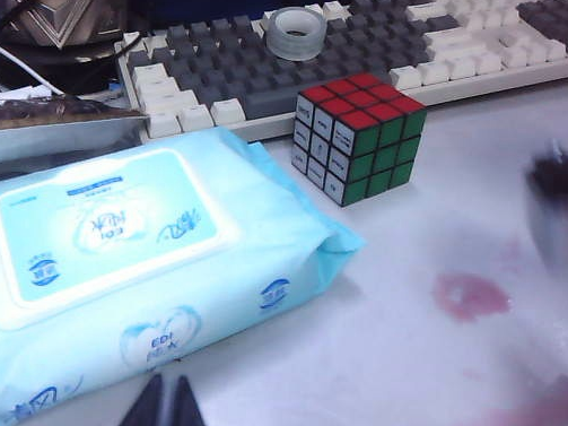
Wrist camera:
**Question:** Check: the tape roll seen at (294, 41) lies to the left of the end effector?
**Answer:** no

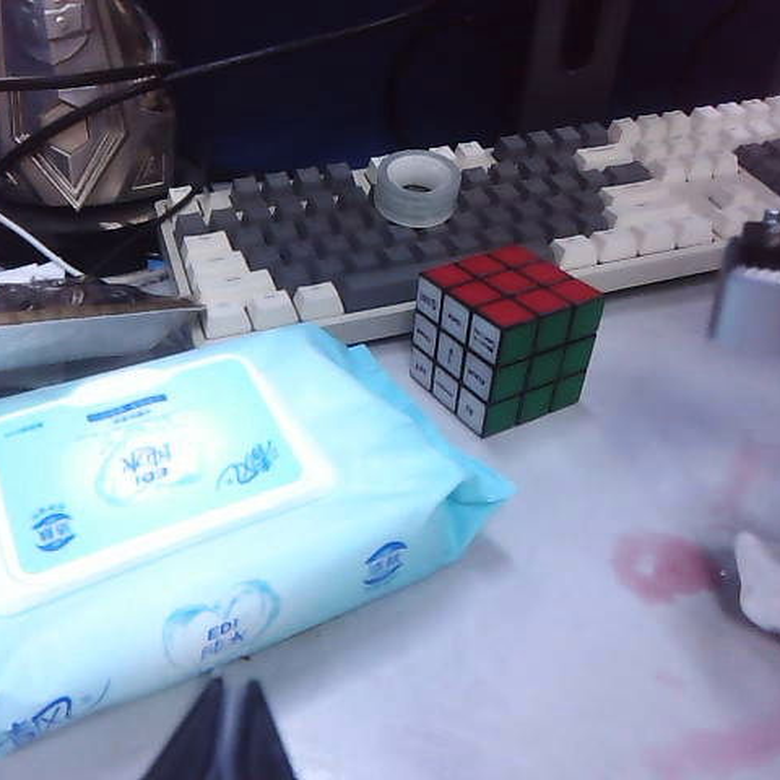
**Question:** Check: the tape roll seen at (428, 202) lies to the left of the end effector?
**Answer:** no

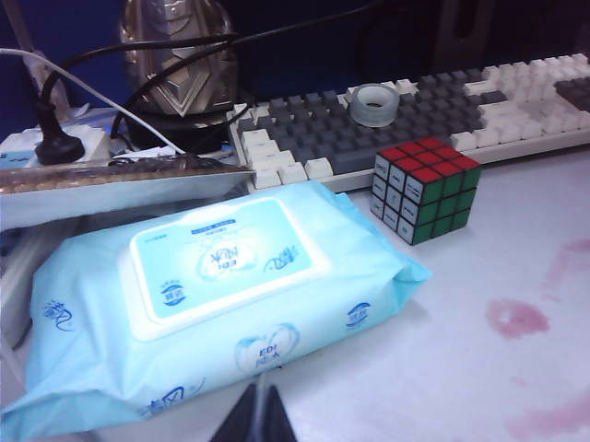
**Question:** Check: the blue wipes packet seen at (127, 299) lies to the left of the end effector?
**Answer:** yes

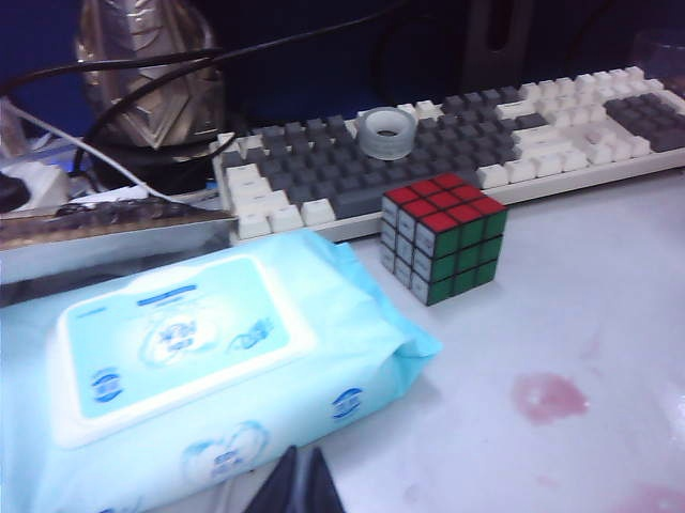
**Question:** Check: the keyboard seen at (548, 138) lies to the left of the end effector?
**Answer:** no

